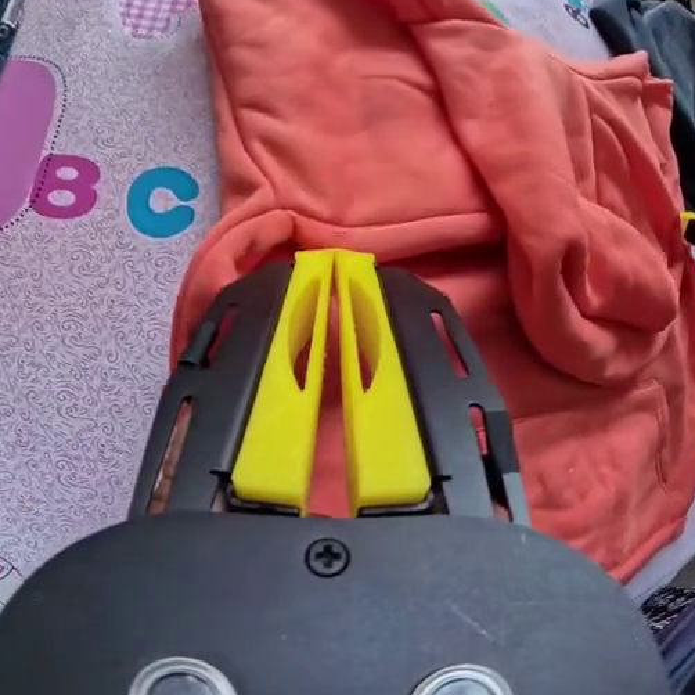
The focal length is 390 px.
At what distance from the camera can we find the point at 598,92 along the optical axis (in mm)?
277

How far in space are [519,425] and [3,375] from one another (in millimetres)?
360

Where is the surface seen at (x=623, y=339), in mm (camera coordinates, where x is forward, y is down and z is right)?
(299, 5, 244)

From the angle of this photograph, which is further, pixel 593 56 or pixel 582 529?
pixel 593 56

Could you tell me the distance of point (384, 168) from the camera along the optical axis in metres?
0.23

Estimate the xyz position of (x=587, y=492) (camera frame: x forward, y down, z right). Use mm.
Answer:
(322, 144, 223)

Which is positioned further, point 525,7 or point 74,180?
point 525,7

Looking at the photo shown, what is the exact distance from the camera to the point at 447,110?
24.3cm

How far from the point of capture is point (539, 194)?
0.758 feet

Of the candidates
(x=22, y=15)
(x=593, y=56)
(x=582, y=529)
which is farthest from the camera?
(x=593, y=56)

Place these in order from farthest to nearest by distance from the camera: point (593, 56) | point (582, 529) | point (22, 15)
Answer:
point (593, 56), point (582, 529), point (22, 15)

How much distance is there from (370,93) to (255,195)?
0.391 feet

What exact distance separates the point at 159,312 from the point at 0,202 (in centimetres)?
13.2

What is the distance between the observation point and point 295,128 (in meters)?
0.21

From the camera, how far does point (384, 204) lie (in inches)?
8.99

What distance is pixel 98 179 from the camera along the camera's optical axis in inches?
7.63

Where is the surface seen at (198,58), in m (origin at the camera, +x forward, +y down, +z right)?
(0.210, -0.201, -0.105)

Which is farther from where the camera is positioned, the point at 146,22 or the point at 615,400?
the point at 615,400

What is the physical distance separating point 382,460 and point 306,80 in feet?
0.77

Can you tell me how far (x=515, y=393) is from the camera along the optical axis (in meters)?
0.29

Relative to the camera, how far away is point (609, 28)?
407 mm

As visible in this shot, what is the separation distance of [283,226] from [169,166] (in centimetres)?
9.3

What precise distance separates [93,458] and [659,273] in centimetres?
44.1
